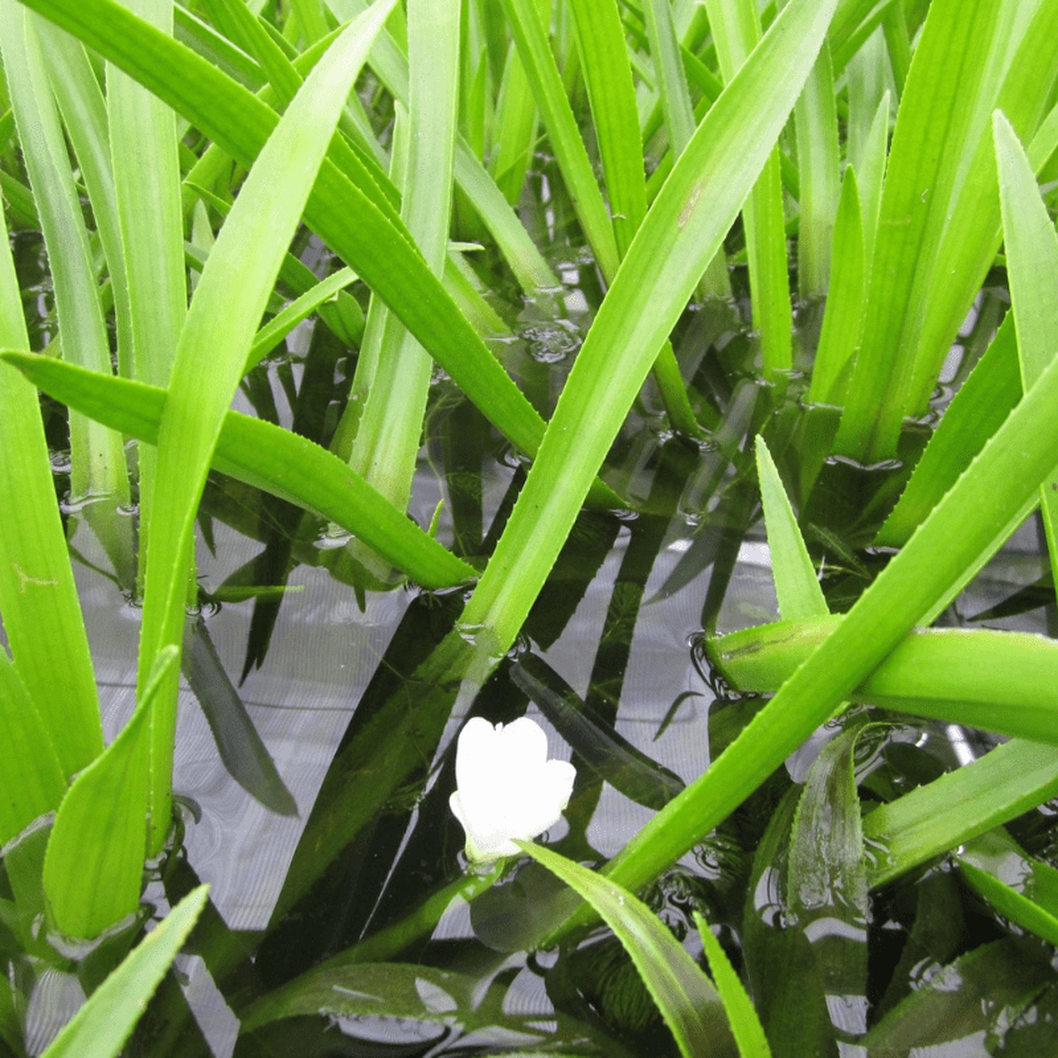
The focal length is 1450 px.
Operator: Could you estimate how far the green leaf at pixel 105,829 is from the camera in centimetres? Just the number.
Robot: 40.1
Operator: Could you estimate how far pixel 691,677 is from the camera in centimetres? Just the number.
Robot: 54.0
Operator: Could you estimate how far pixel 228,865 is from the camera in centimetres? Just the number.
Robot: 46.2
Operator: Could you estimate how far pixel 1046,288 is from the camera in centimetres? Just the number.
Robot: 44.9
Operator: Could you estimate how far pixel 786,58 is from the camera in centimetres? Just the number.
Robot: 49.2
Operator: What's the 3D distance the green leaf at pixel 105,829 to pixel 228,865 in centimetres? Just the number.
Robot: 6.9
